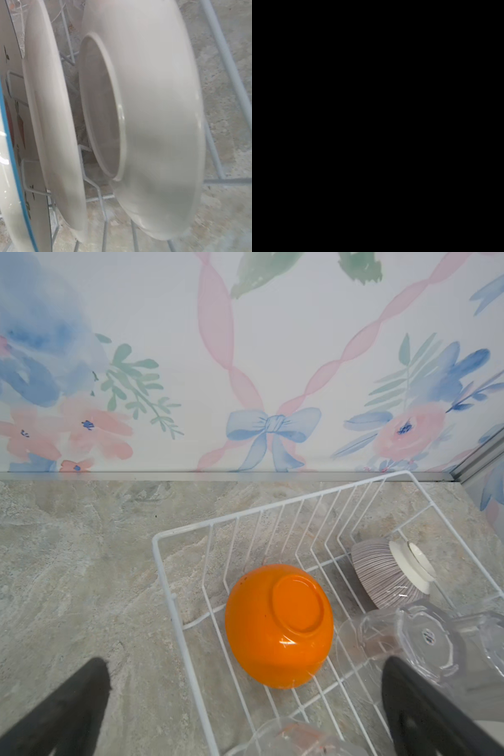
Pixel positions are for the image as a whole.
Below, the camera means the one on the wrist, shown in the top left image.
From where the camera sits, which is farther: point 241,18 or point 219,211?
point 241,18

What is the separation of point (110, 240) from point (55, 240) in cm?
6.0

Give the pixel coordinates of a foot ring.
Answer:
[121, 120]

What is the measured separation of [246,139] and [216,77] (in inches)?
2.34

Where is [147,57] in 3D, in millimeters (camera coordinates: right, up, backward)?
(8, 28, -117)

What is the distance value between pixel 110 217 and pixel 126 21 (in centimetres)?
19.6

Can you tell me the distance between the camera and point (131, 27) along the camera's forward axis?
0.399ft

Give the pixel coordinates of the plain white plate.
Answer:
(55, 125)

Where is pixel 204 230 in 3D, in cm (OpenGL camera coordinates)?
(6.5, -8.9, -25.7)

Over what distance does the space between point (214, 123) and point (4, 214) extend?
0.224 metres

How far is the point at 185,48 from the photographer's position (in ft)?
0.356

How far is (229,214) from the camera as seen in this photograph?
258 mm

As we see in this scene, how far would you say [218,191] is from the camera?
0.262 meters

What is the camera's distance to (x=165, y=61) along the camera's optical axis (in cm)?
11.3

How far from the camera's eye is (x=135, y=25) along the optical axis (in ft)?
0.393

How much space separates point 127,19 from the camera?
12.3 centimetres

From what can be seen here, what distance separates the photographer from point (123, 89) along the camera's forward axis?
0.411 ft
